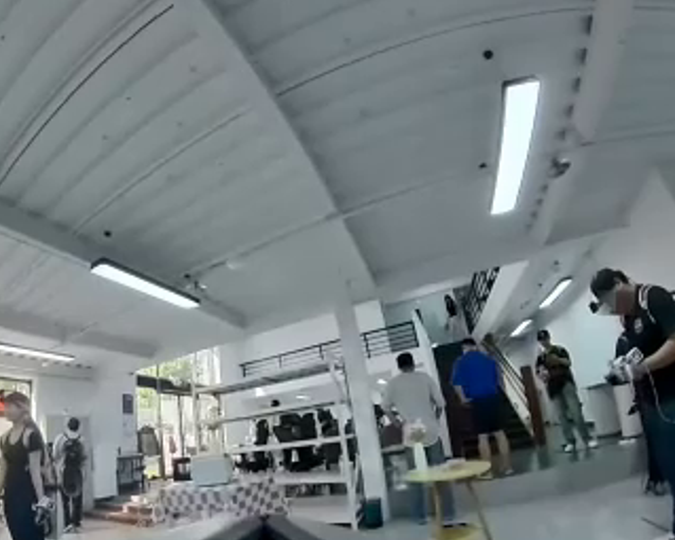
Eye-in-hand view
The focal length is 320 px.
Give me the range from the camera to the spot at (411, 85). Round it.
I'd say 196 cm.
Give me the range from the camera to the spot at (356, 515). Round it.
I'd say 270 cm.
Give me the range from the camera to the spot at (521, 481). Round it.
I'd say 268 cm.
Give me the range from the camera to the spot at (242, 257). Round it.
I'd say 289 cm.
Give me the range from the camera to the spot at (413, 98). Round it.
I'd say 204 cm.
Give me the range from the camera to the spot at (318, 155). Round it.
I'd say 231 cm.
